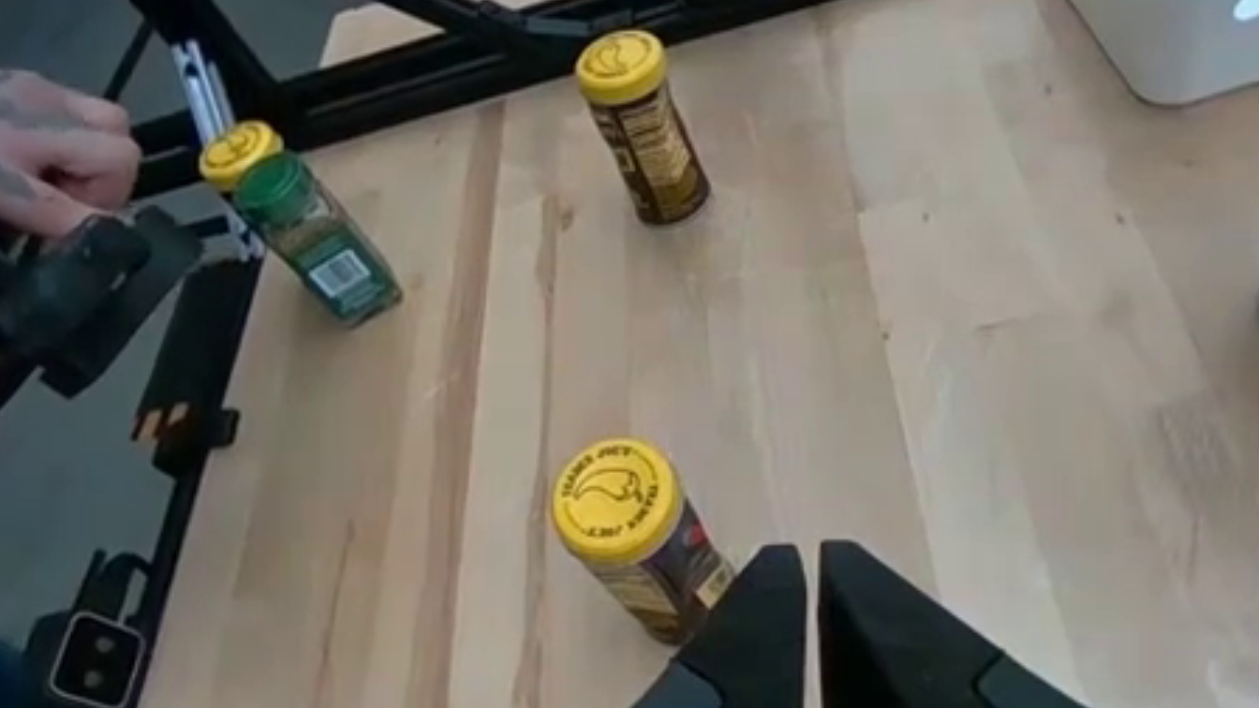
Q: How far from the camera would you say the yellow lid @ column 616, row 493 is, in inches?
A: Approximately 13.4 inches.
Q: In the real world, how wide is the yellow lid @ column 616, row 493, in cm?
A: Approximately 4.9 centimeters.
